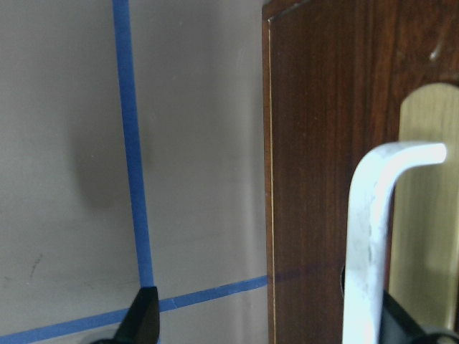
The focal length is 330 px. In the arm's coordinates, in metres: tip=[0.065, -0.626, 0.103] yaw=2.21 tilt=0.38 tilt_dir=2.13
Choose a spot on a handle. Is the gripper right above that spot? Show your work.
Handle: pixel (369, 237)
Going straight down, the gripper lands at: (197, 229)
Error right in the image: about 0.021 m
Error up in the image: about 0.040 m, after correcting for the viewing angle (in raw pixels, the point is below the landing spot)
Image right, in the arm's axes = (cos(yaw), sin(yaw)) = (cos(2.21), sin(2.21)) = (-0.597, 0.803)
Image up, in the arm's axes = (-sin(yaw), cos(yaw)) = (-0.803, -0.597)
Move = error right * image right + error up * image up = 0.021 * (-0.597, 0.803) + 0.040 * (-0.803, -0.597) = (-0.045, -0.007) m
Goal = tip + move = (0.065, -0.626) + (-0.045, -0.007) = (0.020, -0.633) m
Distance to move = sqrt((-0.045)^2 + (-0.007)^2) = 0.046 m
Lined up (within 0.02 m)? 0.046 >= 0.02, so no
